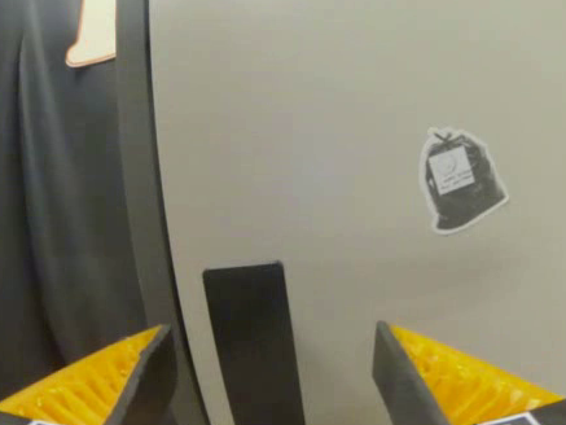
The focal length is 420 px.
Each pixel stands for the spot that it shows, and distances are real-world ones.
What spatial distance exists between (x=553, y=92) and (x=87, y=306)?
688 millimetres

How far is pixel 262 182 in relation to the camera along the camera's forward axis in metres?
0.177

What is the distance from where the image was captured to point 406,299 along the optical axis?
16.4 centimetres

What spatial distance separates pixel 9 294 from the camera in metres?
0.591

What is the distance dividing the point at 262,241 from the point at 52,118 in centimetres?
62.3

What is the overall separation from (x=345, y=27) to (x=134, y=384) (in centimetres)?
17.2

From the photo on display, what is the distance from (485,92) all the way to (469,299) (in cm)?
10.0

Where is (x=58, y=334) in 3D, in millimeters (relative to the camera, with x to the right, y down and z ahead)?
(-384, 256, 640)

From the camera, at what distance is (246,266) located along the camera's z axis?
17.8 cm

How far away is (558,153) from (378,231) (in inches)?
3.70

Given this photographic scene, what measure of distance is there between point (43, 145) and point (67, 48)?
20.9cm

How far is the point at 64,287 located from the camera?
630 mm

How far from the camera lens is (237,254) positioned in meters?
0.179

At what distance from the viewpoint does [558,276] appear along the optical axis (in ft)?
0.543

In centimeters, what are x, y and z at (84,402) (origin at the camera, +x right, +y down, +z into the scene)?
(-5.1, 5.9, 9.3)

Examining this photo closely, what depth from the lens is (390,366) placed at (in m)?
0.129

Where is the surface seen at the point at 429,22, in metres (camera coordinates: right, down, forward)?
(0.063, -0.091, 0.157)

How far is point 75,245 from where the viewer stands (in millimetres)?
628
